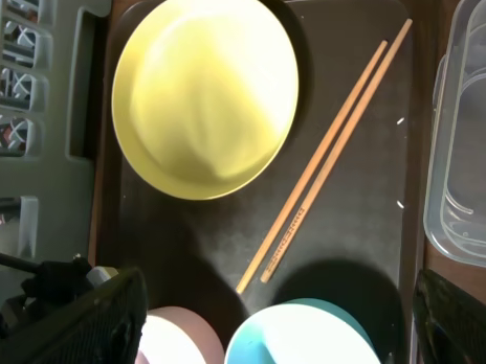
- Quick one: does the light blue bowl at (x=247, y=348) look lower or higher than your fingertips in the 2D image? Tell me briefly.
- The light blue bowl at (x=247, y=348) is lower in the 2D image.
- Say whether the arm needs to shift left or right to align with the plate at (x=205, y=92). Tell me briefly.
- The plate at (x=205, y=92) lies to the gripper's left.
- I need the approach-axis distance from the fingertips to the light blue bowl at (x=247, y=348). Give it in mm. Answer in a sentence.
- In the gripper's forward direction, the gap from the tips to the light blue bowl at (x=247, y=348) measures 116 millimetres.
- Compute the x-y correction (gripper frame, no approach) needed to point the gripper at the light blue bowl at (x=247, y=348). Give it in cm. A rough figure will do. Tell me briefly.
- Move 2 centimetres left and 17 centimetres down.
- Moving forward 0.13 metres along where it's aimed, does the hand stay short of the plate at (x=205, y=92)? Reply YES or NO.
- YES
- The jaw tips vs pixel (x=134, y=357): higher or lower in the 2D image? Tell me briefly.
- The jaw tips are higher in the 2D image.
